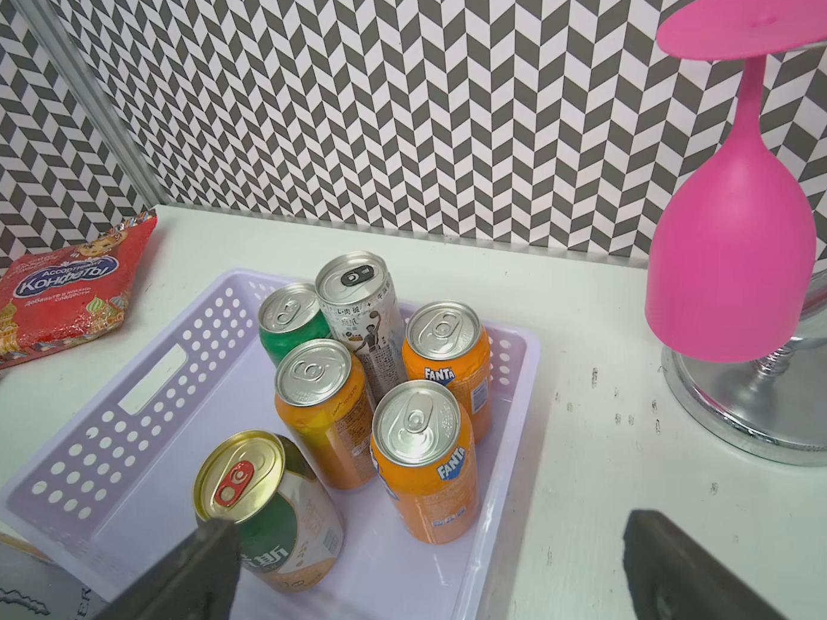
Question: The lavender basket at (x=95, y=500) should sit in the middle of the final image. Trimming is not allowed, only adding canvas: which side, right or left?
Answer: left

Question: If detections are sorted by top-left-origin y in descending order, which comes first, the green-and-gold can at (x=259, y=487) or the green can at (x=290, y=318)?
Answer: the green-and-gold can

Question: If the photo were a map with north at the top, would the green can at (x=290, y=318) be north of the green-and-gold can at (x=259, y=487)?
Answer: yes

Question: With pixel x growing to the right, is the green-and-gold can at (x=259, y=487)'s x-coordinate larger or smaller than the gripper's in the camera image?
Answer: smaller

